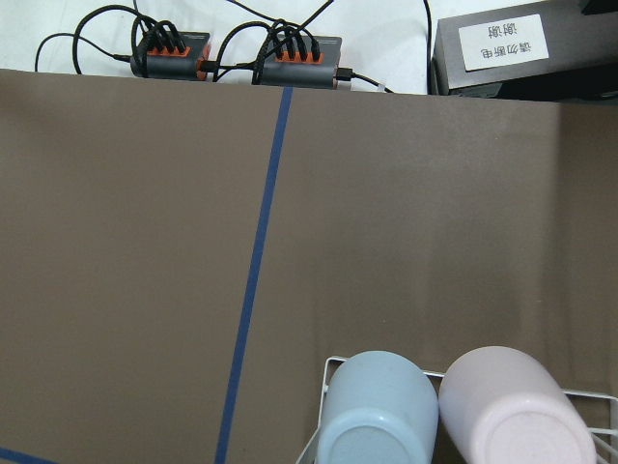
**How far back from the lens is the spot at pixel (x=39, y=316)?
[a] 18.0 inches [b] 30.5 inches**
a

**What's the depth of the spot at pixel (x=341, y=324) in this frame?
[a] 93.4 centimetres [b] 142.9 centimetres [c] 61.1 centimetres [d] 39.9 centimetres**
d

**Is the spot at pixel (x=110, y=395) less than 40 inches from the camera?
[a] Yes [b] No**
a

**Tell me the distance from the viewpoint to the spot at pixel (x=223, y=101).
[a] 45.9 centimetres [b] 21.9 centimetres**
a

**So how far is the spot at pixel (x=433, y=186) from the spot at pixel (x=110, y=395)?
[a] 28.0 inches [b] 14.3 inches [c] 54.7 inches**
b

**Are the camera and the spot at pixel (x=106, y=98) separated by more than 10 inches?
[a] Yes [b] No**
a

